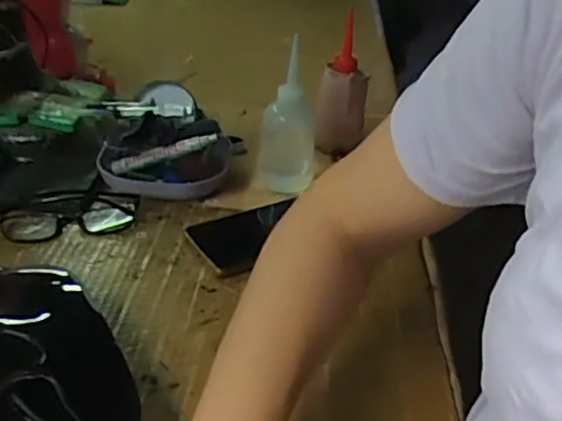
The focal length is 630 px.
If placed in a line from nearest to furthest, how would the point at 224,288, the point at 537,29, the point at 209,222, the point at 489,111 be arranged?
the point at 537,29 < the point at 489,111 < the point at 224,288 < the point at 209,222

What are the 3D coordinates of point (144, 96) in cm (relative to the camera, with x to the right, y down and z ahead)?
(-14.9, -12.5, 70.1)

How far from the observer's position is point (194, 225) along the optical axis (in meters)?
0.64

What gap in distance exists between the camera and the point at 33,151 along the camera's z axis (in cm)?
70.2

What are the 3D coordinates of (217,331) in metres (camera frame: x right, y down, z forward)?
(-0.053, 0.100, 0.527)

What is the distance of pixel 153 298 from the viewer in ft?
1.82

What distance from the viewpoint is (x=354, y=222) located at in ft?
1.34

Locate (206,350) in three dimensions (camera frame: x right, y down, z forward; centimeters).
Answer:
(-6.0, 11.2, 50.7)

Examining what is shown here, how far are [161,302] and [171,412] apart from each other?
0.396 ft

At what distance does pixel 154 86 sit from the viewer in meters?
0.71

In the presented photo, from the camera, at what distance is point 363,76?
82.2 centimetres

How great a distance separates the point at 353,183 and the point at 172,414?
8.18 inches

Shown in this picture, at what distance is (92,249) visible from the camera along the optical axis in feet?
2.00

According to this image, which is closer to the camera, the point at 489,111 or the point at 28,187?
the point at 489,111

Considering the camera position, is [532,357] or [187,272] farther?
[187,272]

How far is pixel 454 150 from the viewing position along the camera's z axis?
326 mm

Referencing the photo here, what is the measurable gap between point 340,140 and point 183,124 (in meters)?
0.23

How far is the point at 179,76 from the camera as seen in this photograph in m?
1.13

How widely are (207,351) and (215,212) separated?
20.4cm

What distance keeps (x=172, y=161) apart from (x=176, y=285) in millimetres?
165

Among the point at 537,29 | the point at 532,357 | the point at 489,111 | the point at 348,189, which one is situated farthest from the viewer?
the point at 348,189

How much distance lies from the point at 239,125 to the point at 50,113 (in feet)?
0.84

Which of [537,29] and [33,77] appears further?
[33,77]
